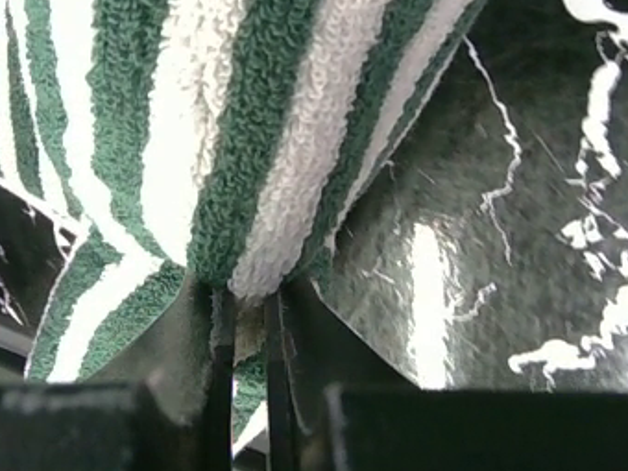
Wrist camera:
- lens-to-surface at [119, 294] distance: 15.2 centimetres.
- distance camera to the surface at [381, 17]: 8.1 centimetres.
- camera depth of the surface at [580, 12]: 13.7 centimetres.
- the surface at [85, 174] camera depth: 10.9 centimetres.
